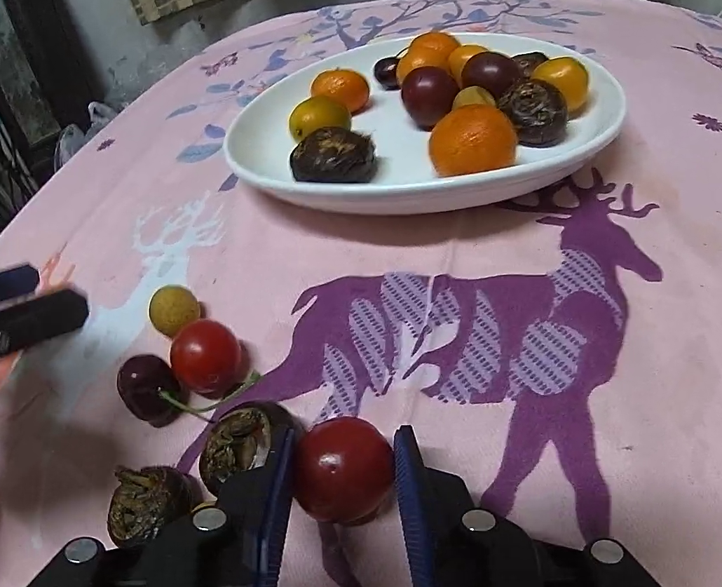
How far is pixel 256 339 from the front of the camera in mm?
183

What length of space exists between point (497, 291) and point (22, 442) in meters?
0.26

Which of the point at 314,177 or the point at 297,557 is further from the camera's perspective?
the point at 314,177

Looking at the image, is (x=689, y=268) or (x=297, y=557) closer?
(x=297, y=557)

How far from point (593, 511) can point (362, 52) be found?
0.37m

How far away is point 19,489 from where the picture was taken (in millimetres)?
154

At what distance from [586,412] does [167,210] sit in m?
0.28

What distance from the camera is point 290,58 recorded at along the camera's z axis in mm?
452

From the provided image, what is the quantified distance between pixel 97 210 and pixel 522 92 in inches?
13.41

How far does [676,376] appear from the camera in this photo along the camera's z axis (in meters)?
0.12

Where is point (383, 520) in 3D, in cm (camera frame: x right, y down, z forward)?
(0.7, 6.9, 12.0)

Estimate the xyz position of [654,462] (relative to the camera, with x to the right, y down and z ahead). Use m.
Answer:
(0.093, 0.050, 0.105)

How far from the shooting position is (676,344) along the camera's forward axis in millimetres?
129

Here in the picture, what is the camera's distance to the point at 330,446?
11.3 centimetres

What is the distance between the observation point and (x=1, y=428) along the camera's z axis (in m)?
0.18

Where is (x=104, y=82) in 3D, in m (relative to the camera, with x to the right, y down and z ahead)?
(-0.983, -0.851, 1.325)

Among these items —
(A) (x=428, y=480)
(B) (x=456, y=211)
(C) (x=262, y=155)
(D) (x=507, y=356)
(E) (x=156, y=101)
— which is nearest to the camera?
(A) (x=428, y=480)

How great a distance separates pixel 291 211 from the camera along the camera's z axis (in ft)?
0.77

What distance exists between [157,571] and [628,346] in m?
0.16

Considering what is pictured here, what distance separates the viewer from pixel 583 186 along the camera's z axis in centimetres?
19.7

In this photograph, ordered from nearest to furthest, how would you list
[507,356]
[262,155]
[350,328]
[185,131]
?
[507,356] < [350,328] < [262,155] < [185,131]

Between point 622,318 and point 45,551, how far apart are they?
0.862ft
